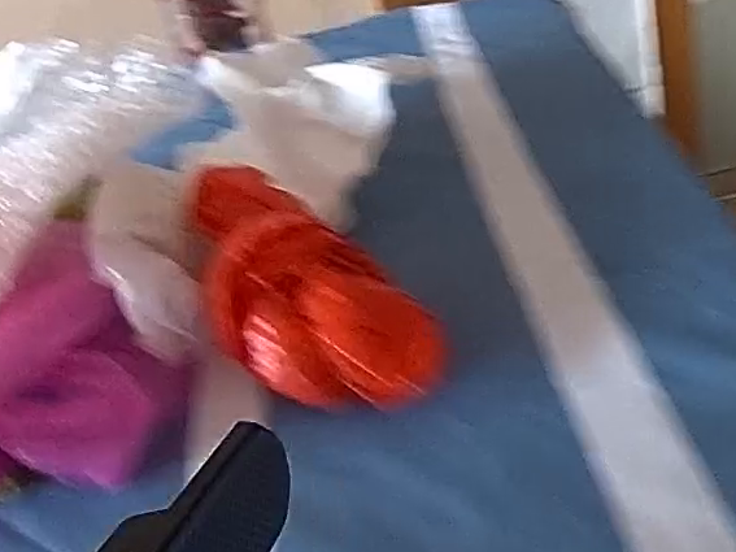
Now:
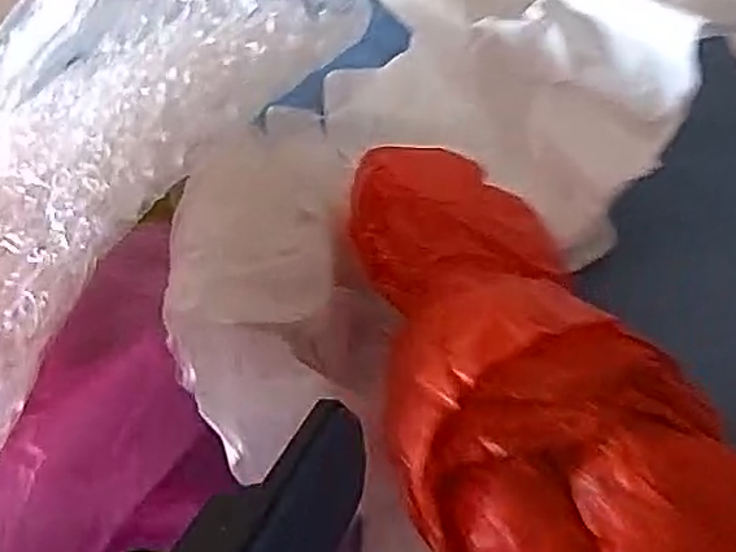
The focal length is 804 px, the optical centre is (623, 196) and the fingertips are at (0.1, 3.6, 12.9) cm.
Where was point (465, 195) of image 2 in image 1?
[252, 183]
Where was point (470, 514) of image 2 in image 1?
[247, 321]
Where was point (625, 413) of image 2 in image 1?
[324, 263]
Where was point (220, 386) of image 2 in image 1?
[119, 273]
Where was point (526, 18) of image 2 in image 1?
[289, 85]
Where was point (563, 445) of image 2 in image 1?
[291, 278]
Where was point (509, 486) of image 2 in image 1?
[266, 302]
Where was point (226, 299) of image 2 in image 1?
[123, 233]
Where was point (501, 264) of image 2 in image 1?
[272, 211]
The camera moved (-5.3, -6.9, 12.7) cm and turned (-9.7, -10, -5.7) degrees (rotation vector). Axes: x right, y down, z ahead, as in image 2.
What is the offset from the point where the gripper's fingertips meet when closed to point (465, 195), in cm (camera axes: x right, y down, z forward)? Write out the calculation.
In image 1: (252, 183)
Lens distortion: noticeable, but triangulation still works here
Corrected for the turn = (252, 183) rotated by (9.7, 10, 5.7) degrees = (415, 21)
Disparity in y = 21 - 195 = -174 px
Pixels from centre = 21 - 196 = -175 px
Depth = (focal length * move down - pixels from centre * move ahead) / disparity = (804 * (-6.9) - (-175) * 12.7) / (-174) = (-5547.6 - (-2222.5)) / (-174) = -3325.1 / (-174) = 19.1 cm
Right of the camera = (x - centre x) * depth / focal length = (465 - 623) * 19.1 / 804 = -3.8 cm
Down from the camera = (y - centre y) * depth / focal length = (195 - 196) * 19.1 / 804 = 0.0 cm
Offset = (right, down, depth) - fingertips = (-3.8, 0.0, 19.1) - (0.1, 3.6, 12.9) = (-3.9, -3.6, 6.2) cm
Between the fingers? no
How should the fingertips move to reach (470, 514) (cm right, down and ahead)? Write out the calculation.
In image 1: (247, 321)
Lens distortion: noticeable, but triangulation still works here
Corrected for the turn = (247, 321) rotated by (9.7, 10, 5.7) degrees = (406, 152)
Disparity in y = 152 - 514 = -362 px
Pixels from centre = 152 - 196 = -44 px
Depth = (focal length * move down - pixels from centre * move ahead) / disparity = (804 * (-6.9) - (-44) * 12.7) / (-362) = (-5547.6 - (-558.8)) / (-362) = -4988.8 / (-362) = 13.8 cm
Right of the camera ~ -2.8 cm
Down from the camera ~ 5.9 cm
Offset = (right, down, depth) - fingertips = (-2.8, 5.9, 13.8) - (0.1, 3.6, 12.9) = (-2.9, 2.3, 0.9) cm
Between the fingers? no
